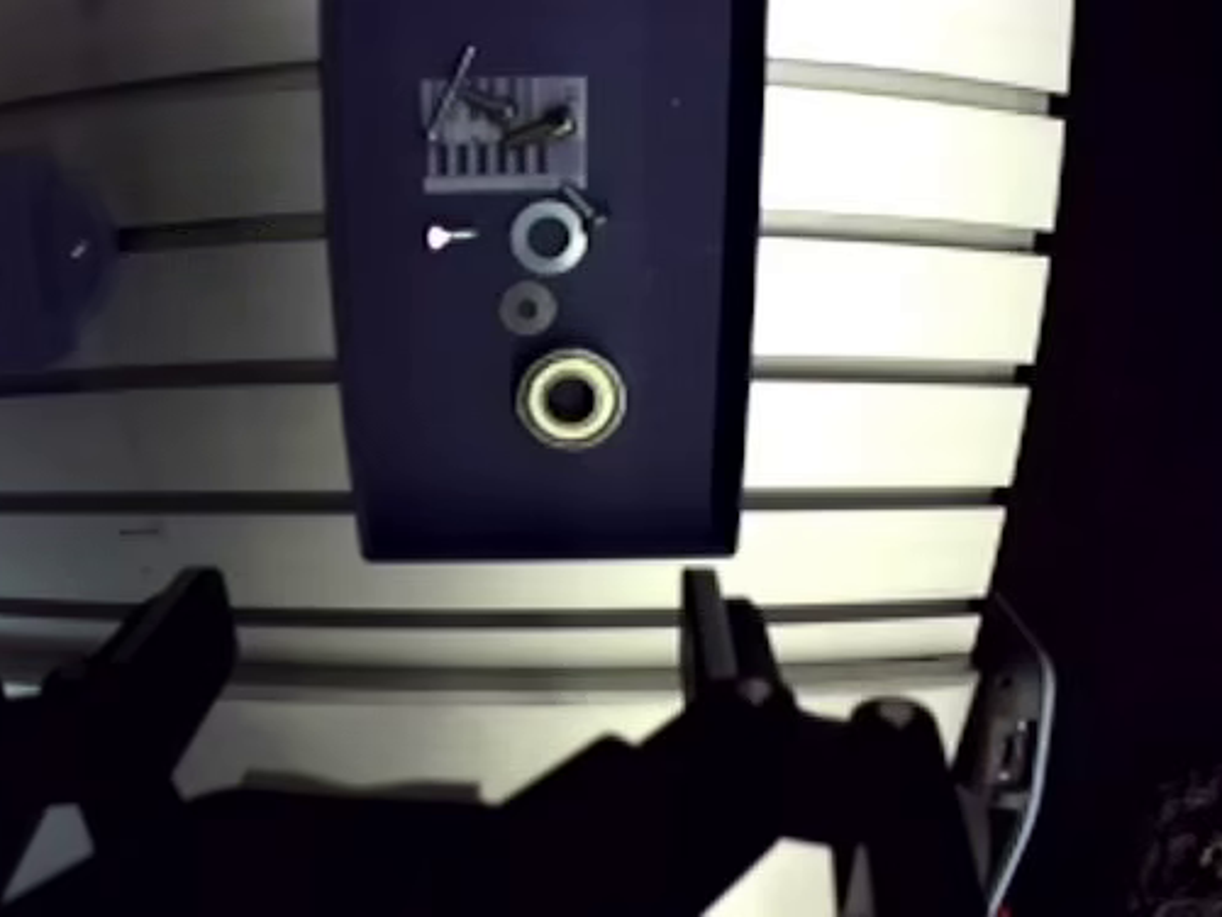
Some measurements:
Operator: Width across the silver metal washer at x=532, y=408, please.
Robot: Best guess: 0.034 meters.
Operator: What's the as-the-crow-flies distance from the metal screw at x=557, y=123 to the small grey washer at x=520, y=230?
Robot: Best guess: 0.036 meters.
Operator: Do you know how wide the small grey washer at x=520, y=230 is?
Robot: About 0.022 meters, judging by the image.
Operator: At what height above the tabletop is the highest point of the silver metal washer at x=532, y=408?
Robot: Its top is 0.019 meters up.
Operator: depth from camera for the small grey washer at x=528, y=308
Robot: Somewhere near 0.292 meters.
